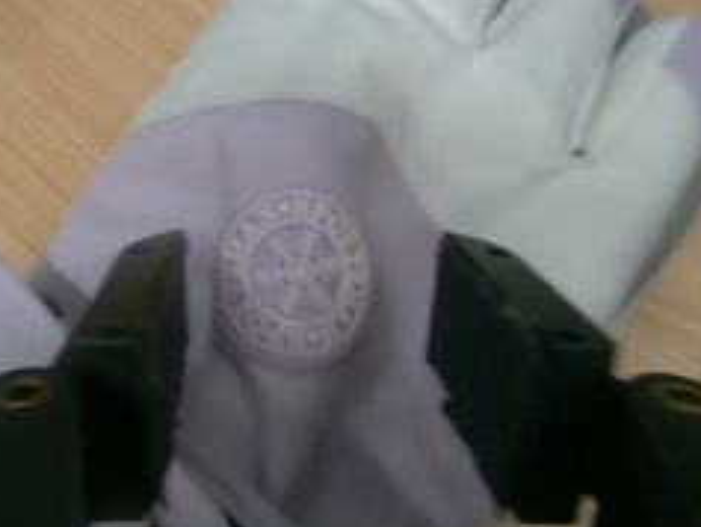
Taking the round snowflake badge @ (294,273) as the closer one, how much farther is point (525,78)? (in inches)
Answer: 0.9 inches
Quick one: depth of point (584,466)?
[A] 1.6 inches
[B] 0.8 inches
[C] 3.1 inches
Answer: [C] 3.1 inches
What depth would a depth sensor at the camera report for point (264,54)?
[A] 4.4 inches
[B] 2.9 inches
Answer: [A] 4.4 inches
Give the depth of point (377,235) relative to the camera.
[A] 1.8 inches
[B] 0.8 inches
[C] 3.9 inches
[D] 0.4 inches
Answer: [C] 3.9 inches
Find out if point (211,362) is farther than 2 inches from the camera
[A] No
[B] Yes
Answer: [B] Yes
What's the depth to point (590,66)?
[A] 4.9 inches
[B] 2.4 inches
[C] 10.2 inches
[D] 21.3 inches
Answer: [A] 4.9 inches
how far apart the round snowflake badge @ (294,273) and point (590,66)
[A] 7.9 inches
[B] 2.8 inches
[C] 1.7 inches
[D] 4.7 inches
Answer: [B] 2.8 inches
